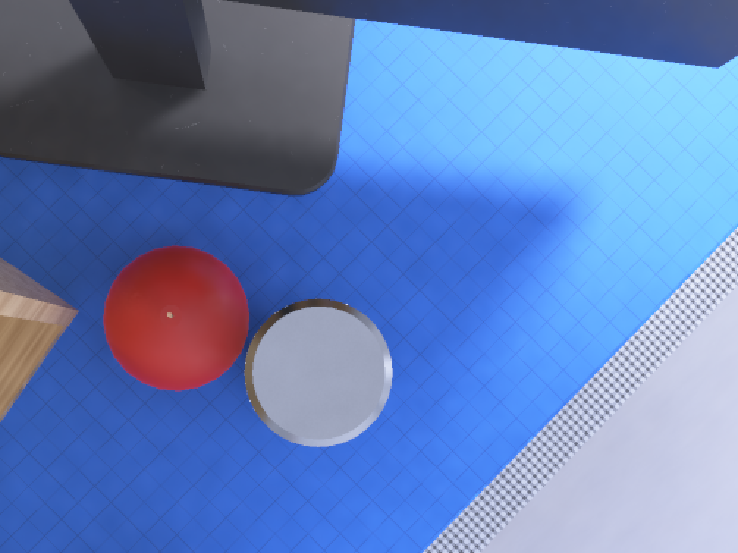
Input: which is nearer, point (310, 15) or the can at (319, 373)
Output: The can at (319, 373) is nearer.
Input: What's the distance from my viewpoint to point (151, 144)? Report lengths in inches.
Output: I'd say 26.1 inches.
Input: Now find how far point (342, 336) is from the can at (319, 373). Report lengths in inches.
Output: Around 0.9 inches, point to point.
